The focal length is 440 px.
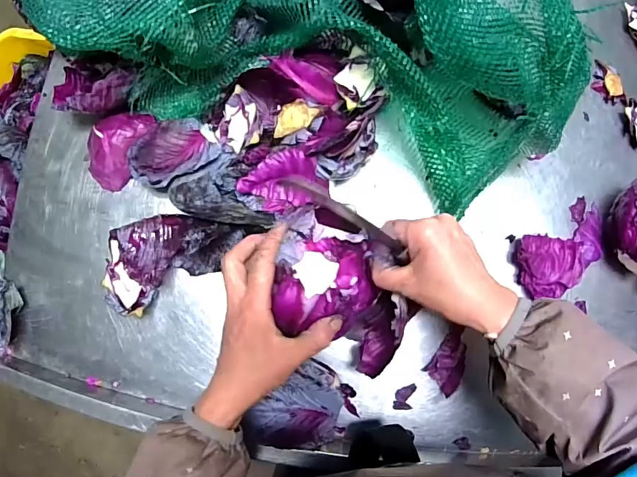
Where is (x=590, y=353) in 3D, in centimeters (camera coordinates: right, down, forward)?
(18.7, 7.5, 24.7)

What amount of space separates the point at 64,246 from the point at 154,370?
0.177 metres

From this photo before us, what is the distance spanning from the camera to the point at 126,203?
44.1cm

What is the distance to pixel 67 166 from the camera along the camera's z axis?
1.456 ft

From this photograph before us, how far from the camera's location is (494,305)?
300 mm

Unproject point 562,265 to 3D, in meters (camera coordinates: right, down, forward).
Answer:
(0.269, 0.028, 0.427)

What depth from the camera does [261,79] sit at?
0.418 meters

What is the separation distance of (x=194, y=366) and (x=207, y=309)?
0.063 meters

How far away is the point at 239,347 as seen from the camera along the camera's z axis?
32.9cm

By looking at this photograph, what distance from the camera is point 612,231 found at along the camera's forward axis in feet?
1.356

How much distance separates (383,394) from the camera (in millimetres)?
428

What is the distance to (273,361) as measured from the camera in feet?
1.068

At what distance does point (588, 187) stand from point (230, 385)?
0.448 m

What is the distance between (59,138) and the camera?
17.66 inches

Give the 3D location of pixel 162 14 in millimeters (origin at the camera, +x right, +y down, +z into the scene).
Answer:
(-129, -195, 326)
